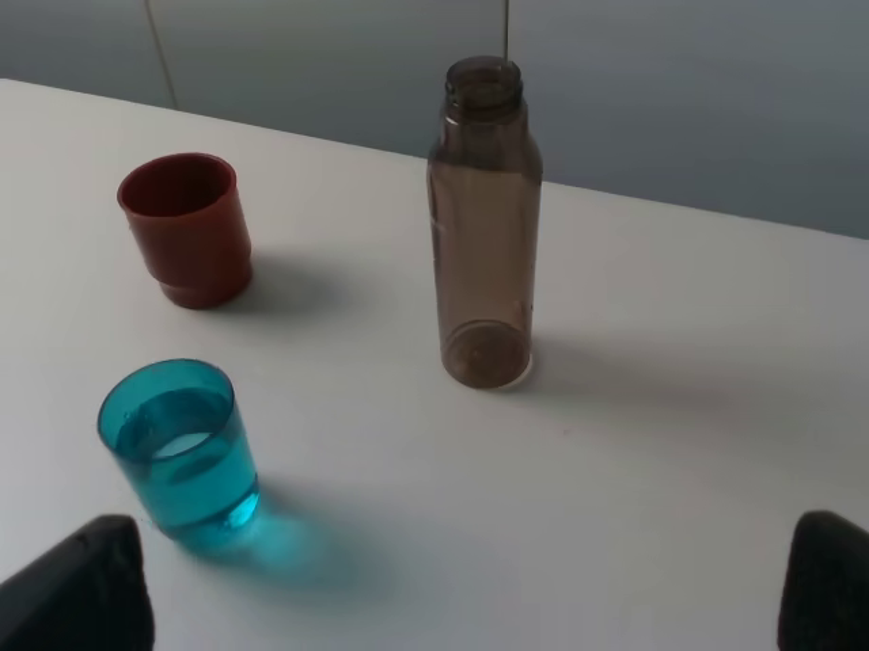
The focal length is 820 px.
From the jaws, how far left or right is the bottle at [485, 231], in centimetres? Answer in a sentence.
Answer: The side-to-side move that centers the gripper on the bottle at [485, 231] is 3.5 centimetres to the right.
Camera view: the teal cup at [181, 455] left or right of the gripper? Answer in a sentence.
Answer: To center on the teal cup at [181, 455], the arm must translate left.
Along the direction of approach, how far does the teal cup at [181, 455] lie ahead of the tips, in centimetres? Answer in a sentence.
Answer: Along where the gripper points, the separation between its tips and the teal cup at [181, 455] is 26.1 centimetres.
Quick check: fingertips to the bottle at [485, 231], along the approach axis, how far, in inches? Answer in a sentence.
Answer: Along where the gripper points, the separation between its tips and the bottle at [485, 231] is 13.6 inches.
